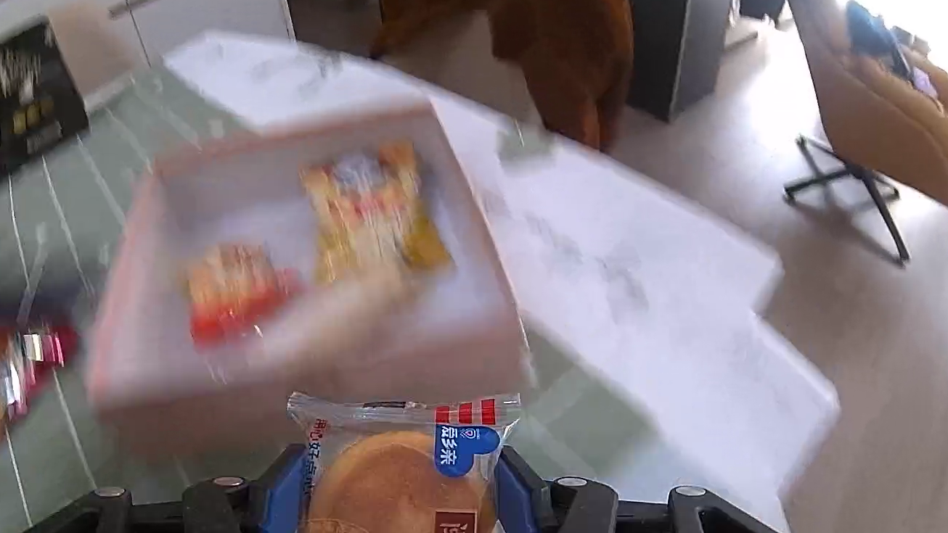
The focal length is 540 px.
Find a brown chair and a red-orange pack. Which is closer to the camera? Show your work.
Brown chair: at (514, 6), depth ≈ 76.3 cm
Red-orange pack: at (234, 292), depth ≈ 30.9 cm
Compare the depths: 30.9 < 76.3
Answer: red-orange pack
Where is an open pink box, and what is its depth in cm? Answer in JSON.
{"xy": [463, 339], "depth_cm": 21.6}
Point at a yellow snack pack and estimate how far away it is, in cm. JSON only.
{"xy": [372, 216], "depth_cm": 32.3}
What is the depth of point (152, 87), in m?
0.577
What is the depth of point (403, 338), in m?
0.215
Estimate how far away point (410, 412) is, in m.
0.135
